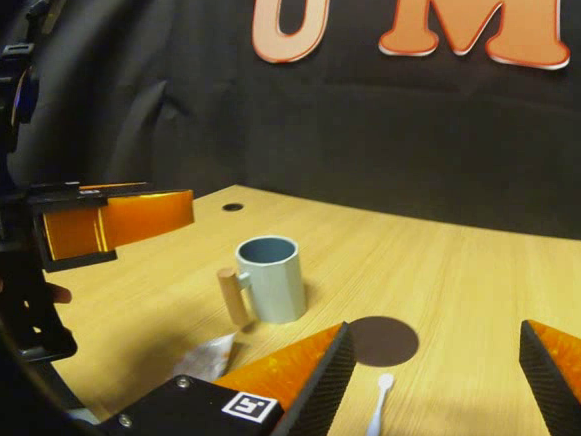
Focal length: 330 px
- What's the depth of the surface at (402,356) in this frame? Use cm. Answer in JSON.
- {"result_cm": 29.8}
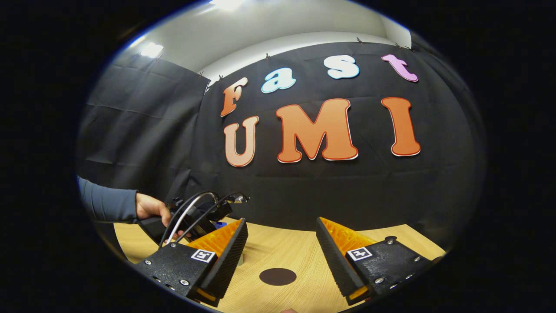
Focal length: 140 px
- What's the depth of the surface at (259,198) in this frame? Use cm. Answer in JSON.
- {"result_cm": 69.0}
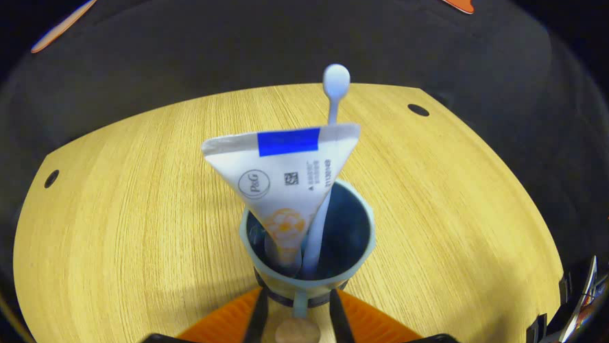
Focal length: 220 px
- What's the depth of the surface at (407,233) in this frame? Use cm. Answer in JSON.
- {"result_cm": 22.8}
